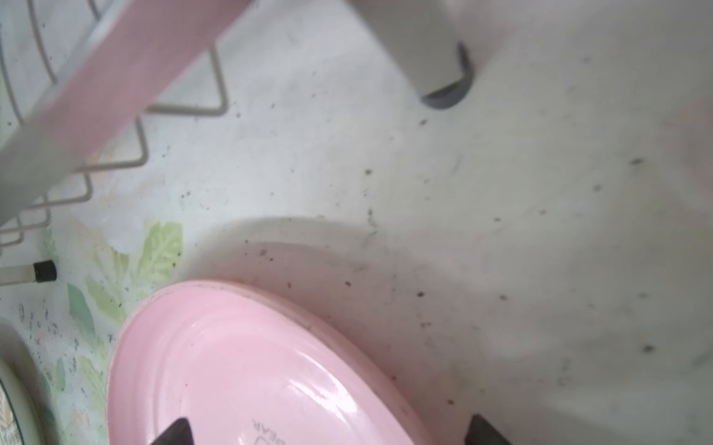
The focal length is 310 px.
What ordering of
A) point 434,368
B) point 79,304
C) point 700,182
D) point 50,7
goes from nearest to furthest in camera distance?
1. point 700,182
2. point 434,368
3. point 50,7
4. point 79,304

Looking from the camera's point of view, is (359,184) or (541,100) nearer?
(541,100)

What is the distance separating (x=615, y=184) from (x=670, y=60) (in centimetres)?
2.7

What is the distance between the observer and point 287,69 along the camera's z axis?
0.128 meters

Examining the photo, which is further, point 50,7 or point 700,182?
point 50,7

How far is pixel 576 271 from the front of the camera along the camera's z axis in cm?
9.3

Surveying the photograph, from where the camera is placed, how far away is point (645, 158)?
0.086 m

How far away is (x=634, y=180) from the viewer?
8.7 centimetres

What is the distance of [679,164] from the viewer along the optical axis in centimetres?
8.4

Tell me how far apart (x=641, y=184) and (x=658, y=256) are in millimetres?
18

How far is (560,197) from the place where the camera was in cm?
9.4

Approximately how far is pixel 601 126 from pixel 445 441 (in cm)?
10.4

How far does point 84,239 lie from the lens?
0.696ft

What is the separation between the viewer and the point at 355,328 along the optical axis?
0.402ft

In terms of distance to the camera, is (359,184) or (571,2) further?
(359,184)

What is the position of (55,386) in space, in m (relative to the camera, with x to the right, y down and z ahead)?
(-0.289, 0.147, 0.263)

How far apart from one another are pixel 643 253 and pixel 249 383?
148 millimetres

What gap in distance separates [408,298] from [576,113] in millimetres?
69

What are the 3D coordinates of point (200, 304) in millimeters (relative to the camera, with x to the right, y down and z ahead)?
(-73, 36, 137)

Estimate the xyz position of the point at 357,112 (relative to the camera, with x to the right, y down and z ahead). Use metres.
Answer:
(0.000, -0.036, 0.117)

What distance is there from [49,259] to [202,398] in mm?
208

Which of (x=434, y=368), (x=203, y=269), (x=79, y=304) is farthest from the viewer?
(x=79, y=304)

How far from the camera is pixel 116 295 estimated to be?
199 mm
